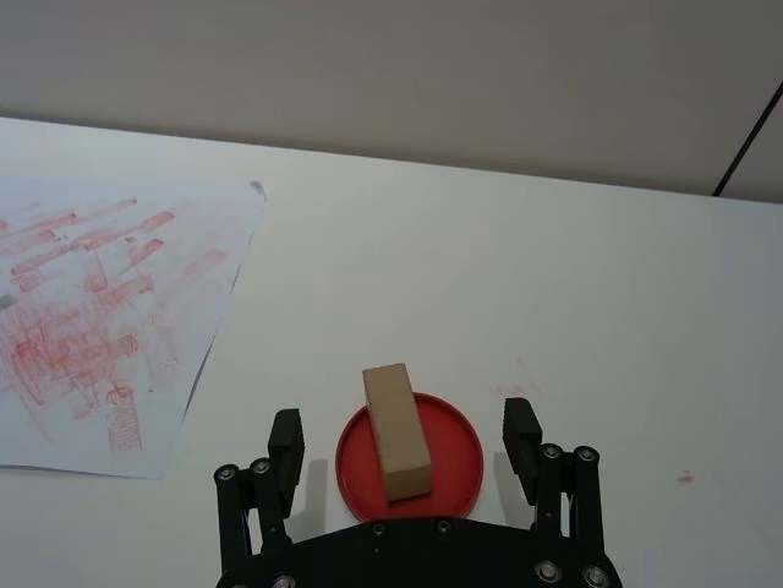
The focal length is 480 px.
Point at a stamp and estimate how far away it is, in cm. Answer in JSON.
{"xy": [398, 429], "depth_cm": 19.7}
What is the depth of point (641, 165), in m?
0.33
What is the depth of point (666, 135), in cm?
30.7
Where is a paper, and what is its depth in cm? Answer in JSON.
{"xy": [111, 308], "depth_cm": 27.4}
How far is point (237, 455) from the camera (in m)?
0.23
